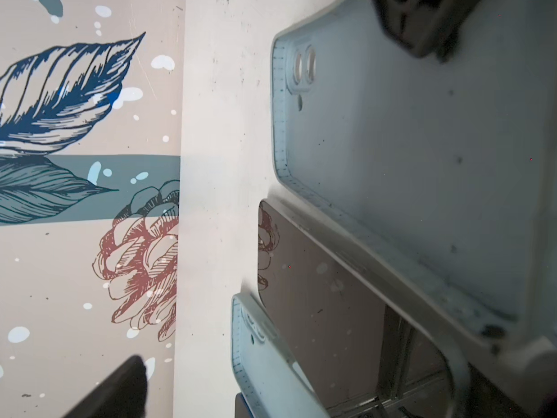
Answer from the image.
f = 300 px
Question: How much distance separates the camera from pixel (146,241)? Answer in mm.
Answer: approx. 466 millimetres

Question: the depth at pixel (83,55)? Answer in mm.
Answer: approx. 355 millimetres

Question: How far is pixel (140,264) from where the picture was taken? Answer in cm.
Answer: approx. 47.7 centimetres

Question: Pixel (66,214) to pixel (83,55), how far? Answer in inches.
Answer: approx. 7.4 inches

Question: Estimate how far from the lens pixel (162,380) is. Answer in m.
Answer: approx. 0.572 metres

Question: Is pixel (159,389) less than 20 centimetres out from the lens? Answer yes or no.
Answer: no

